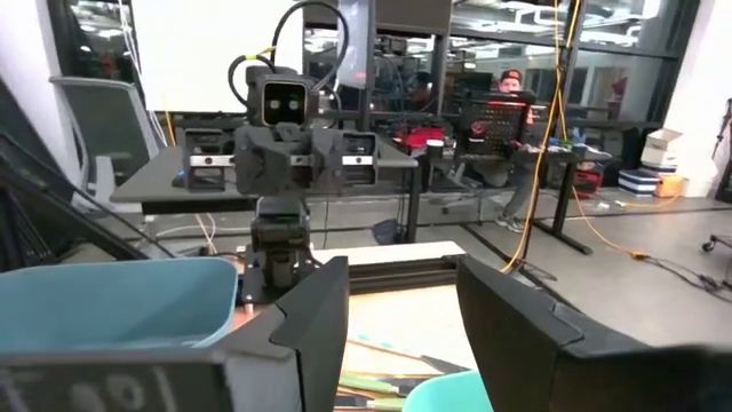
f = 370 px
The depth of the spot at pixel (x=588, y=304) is 224.3 centimeters.
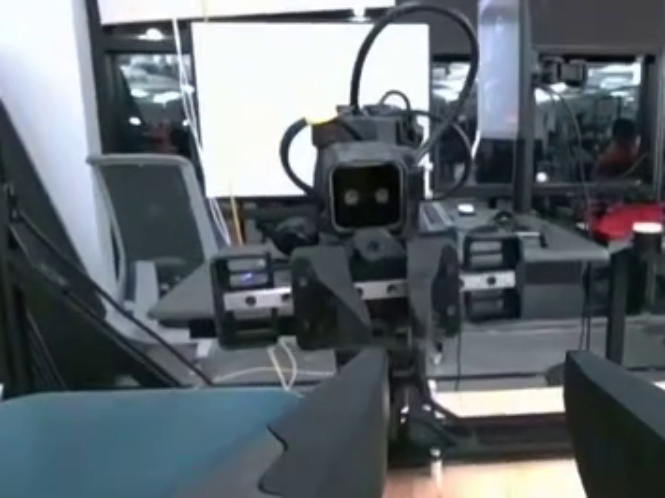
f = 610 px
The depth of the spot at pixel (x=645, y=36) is 313.5 centimeters.
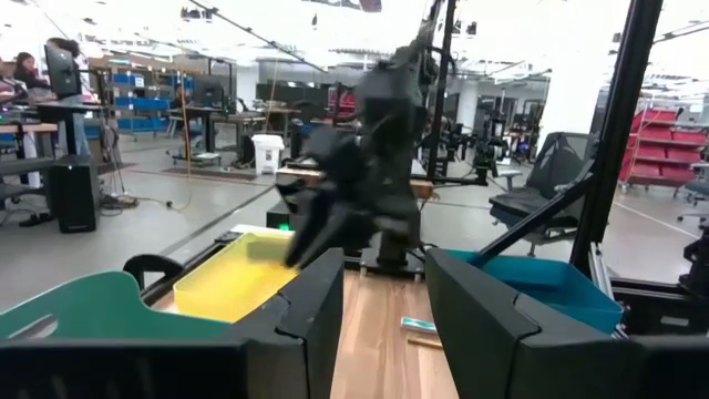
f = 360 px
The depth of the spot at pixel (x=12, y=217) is 313.7 centimeters.
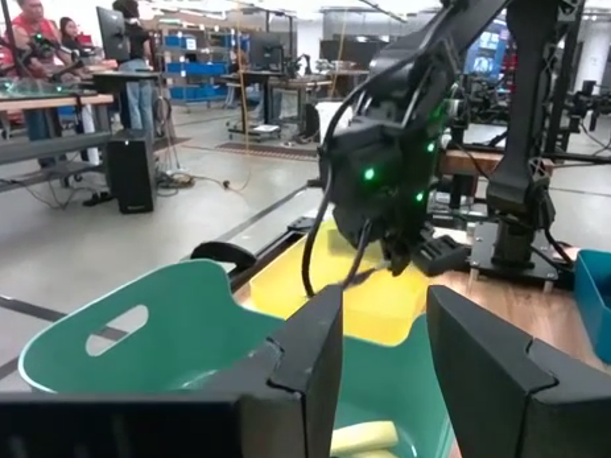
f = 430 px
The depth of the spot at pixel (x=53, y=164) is 389.0 centimeters.
